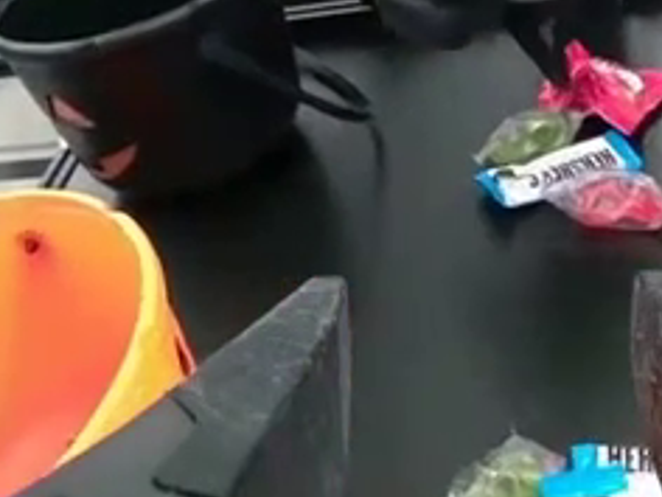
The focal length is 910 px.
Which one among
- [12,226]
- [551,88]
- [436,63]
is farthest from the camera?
[436,63]

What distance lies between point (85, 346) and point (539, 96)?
0.297 m

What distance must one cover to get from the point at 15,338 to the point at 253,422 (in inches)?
15.10

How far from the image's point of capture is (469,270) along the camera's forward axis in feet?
1.550

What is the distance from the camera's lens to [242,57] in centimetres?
50.4

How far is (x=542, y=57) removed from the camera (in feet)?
1.586

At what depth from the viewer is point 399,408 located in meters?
0.424

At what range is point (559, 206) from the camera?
0.481 metres

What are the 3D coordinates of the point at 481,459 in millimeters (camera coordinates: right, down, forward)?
(65, 89, 394)

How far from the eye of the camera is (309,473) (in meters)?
0.084

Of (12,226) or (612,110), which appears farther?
(612,110)

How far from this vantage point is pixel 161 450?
66 mm

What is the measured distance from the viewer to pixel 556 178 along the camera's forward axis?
48.6 cm

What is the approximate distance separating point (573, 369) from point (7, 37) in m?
0.375

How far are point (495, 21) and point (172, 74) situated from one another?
17.9cm

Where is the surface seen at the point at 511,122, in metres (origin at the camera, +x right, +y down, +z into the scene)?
(0.107, -0.074, 0.524)

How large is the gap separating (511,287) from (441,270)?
0.040 meters

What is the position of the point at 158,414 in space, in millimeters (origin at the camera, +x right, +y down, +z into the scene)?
(-13, 12, 72)

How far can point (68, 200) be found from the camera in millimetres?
381

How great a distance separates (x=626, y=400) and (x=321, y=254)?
188 mm

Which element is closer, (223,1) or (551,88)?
(223,1)

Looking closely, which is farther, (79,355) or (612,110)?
(612,110)

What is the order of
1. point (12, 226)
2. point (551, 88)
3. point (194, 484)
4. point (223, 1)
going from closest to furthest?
1. point (194, 484)
2. point (12, 226)
3. point (223, 1)
4. point (551, 88)
